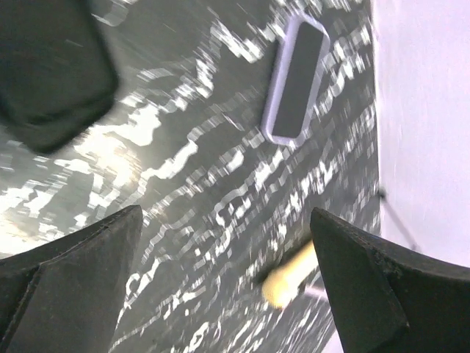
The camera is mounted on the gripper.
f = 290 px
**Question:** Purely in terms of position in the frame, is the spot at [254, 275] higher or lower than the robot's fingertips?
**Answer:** Lower.

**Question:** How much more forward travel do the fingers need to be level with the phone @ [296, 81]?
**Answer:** 0.245 meters.

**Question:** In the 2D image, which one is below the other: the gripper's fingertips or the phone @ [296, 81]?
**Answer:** The gripper's fingertips.

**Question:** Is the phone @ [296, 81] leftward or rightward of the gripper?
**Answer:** Right.

